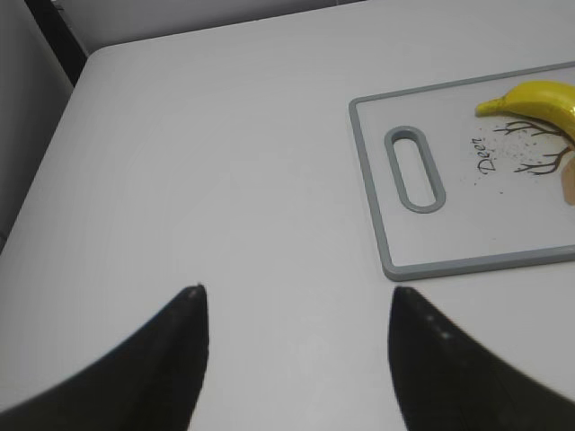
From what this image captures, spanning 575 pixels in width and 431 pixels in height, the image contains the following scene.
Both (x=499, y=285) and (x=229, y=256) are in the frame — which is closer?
(x=499, y=285)

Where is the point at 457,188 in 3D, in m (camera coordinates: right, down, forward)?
(0.153, -0.013, 0.404)

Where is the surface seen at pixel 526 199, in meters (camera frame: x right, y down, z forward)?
(0.205, -0.002, 0.384)

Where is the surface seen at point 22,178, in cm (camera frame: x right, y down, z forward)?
(-32.4, -2.9, 53.8)

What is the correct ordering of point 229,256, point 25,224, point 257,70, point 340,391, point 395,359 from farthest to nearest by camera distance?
point 257,70 > point 25,224 > point 229,256 > point 340,391 > point 395,359

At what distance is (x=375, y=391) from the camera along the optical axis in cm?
31.2

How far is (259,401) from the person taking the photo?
0.32m

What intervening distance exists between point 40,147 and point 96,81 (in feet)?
0.39

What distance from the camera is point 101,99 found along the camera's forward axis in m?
0.60

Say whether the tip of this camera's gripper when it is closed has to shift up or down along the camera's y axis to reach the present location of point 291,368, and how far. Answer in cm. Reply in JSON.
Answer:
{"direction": "down", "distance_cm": 9.2}

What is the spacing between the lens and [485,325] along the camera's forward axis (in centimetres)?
32.8

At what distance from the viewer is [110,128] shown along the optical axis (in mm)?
551

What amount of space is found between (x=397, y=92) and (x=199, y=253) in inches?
11.02

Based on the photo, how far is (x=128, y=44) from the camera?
2.218 ft

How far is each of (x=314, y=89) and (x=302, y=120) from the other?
5.7 centimetres

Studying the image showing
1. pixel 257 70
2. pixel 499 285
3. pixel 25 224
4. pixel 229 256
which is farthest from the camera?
pixel 257 70

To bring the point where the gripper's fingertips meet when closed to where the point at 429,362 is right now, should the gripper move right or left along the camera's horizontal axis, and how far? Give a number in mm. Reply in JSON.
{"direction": "right", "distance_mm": 26}

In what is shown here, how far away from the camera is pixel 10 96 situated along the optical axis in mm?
540

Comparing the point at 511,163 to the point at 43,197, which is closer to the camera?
the point at 511,163

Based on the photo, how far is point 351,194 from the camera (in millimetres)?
425

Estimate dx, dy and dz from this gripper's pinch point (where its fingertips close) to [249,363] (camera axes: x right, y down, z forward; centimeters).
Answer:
(-3.3, 9.1, 21.9)

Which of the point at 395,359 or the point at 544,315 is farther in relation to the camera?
the point at 544,315

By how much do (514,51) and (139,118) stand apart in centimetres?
45.5

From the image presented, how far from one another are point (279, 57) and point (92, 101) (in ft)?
0.84

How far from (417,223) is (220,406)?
0.22 metres

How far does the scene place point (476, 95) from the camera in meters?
0.48

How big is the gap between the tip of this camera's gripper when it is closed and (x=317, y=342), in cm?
23.4
